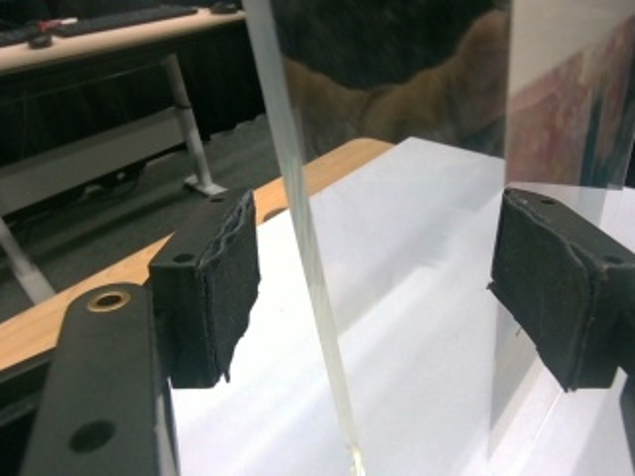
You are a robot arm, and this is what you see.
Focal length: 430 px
(1) Measure the spot at column 98, row 405 to the spot at column 268, row 153, straight line. (in mm)
Solution: 2435 mm.
(2) Depth reading at the spot at column 268, row 153? (in mm)
Solution: 2429 mm.
(3) Give the depth of the spot at column 62, row 129 relative to the camera. (in mm)
Solution: 1734 mm.
(4) Report the point-to-point distance between the spot at column 175, row 272 and the spot at column 584, row 405. (in mm)
Solution: 292 mm.
